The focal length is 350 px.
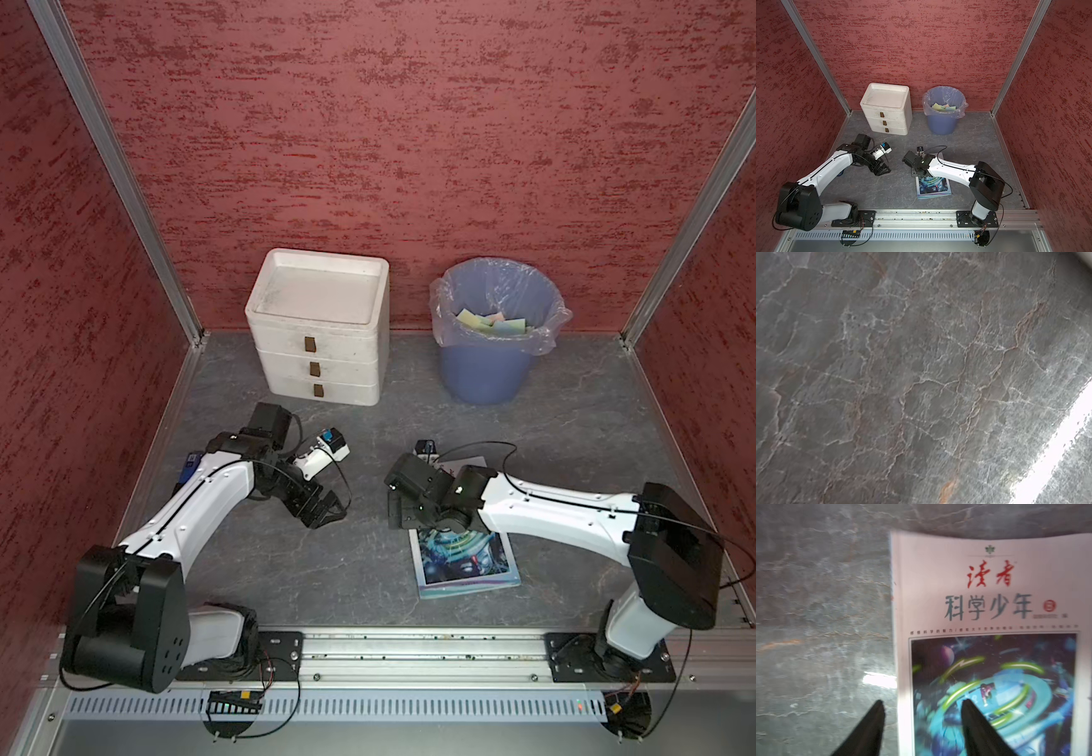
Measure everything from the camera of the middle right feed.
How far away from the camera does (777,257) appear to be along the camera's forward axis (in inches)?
7.37

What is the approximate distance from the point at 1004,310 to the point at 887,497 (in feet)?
0.380

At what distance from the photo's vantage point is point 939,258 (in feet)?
0.649

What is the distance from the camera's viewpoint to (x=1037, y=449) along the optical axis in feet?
0.628

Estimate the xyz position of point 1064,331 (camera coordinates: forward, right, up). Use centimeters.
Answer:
(20.2, 8.6, 2.6)

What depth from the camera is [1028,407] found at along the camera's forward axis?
0.194 m

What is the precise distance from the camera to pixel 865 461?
179 mm

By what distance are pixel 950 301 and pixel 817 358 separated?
0.244 feet

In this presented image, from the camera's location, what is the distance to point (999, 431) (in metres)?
0.190

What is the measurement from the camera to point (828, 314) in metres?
0.187

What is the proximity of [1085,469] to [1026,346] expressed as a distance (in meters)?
0.079

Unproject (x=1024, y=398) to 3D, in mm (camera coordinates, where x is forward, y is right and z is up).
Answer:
(194, 59, -11)

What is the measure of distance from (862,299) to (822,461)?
7.9cm

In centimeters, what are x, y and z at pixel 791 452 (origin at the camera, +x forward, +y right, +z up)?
(17.6, -6.1, -3.4)

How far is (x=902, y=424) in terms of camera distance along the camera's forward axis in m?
0.184

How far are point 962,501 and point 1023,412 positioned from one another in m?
0.059

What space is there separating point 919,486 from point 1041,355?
0.100 m

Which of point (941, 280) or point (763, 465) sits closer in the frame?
point (763, 465)

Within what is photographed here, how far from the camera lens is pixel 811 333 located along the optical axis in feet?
0.605
